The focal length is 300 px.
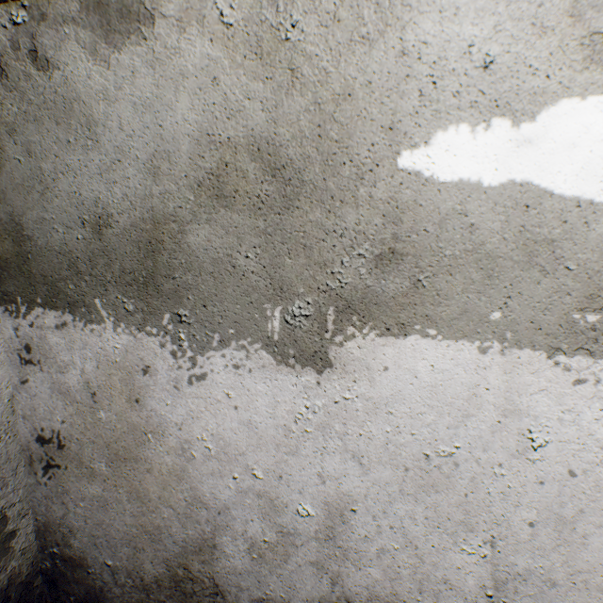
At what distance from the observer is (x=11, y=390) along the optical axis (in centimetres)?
120

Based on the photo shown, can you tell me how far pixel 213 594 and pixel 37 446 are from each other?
92 centimetres

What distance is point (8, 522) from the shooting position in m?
1.20

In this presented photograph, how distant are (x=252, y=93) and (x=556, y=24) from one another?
71cm

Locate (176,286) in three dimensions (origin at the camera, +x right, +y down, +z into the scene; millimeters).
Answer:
(-409, -48, 988)

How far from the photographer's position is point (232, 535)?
112 cm

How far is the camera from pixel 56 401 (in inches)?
46.0

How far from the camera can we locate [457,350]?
0.86 m

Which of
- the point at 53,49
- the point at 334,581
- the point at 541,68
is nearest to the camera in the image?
the point at 541,68

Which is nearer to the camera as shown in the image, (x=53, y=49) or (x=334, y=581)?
(x=53, y=49)

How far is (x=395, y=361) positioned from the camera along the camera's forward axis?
0.90 meters

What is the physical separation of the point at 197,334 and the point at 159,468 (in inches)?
22.1

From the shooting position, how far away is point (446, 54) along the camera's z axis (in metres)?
0.72

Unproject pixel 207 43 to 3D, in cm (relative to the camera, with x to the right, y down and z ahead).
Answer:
(-25, -68, 80)

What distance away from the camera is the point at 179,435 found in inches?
42.9

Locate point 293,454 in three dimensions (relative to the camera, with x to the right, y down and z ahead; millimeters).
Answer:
(-27, 517, 1018)

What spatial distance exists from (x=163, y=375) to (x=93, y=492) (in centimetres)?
63

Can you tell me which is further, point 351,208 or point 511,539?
point 511,539

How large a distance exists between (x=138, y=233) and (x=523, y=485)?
1.42 m

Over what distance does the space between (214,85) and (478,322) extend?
0.98m

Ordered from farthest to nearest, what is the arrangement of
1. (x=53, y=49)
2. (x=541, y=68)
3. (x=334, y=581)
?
(x=334, y=581), (x=53, y=49), (x=541, y=68)

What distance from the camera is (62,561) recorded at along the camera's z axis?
1299 mm

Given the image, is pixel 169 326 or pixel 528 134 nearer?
pixel 528 134
